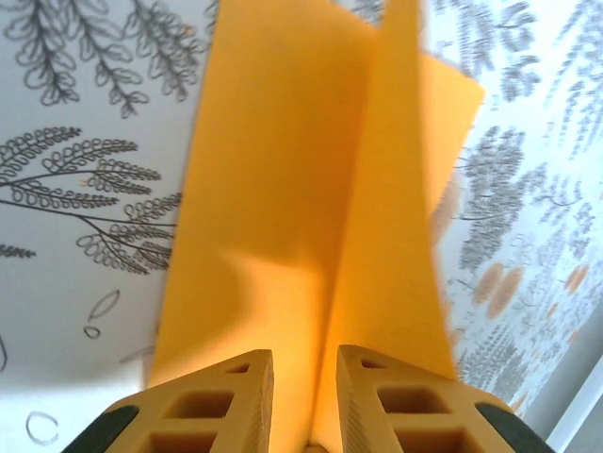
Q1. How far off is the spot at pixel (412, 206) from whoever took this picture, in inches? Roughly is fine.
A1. approx. 3 inches

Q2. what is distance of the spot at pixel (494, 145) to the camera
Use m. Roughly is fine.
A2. approx. 0.15 meters

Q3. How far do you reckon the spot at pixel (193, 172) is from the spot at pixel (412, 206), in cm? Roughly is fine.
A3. approx. 5 centimeters

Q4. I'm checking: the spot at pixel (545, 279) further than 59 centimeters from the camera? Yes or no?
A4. no

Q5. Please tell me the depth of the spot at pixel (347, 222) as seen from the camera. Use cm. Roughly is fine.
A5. approx. 11 centimeters

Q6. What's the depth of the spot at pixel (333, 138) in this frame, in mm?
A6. approx. 96 millimeters

